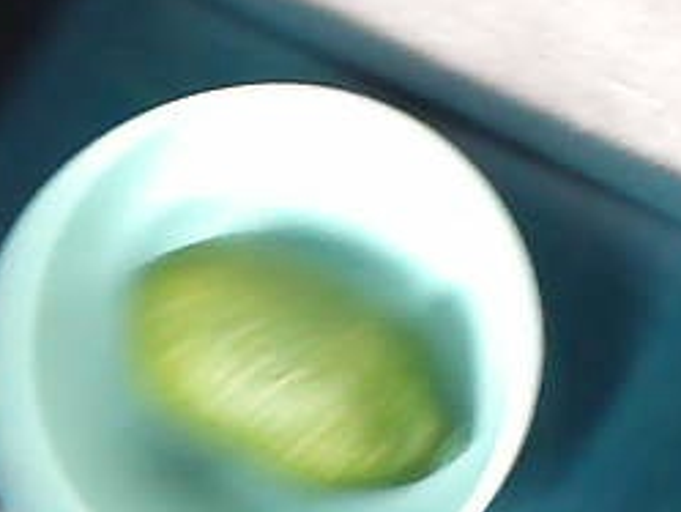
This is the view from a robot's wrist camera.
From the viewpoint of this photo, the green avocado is 27 centimeters away.
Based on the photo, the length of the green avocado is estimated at 8 centimeters.
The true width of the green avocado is 5 centimeters.
